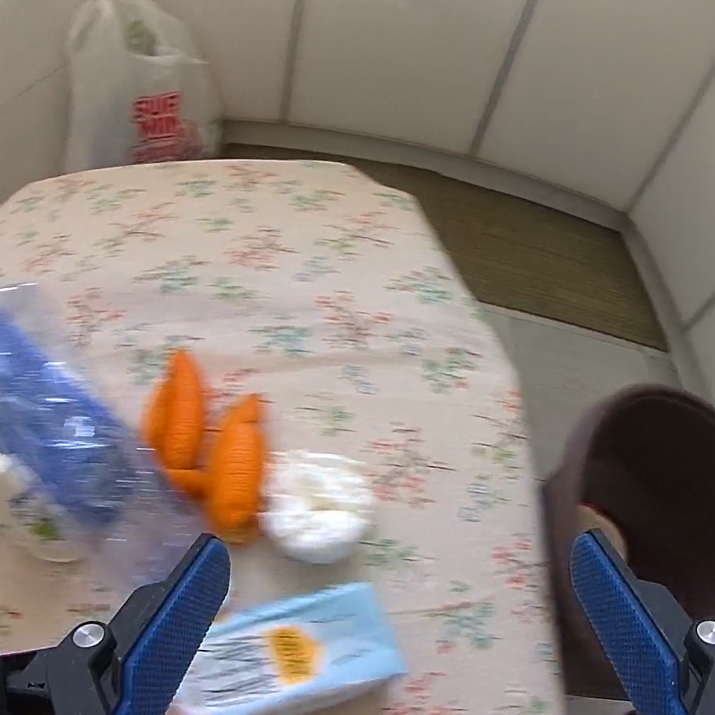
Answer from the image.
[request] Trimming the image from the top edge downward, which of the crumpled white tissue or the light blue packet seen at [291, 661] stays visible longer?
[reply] the light blue packet
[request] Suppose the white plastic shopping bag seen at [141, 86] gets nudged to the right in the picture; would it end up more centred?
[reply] yes
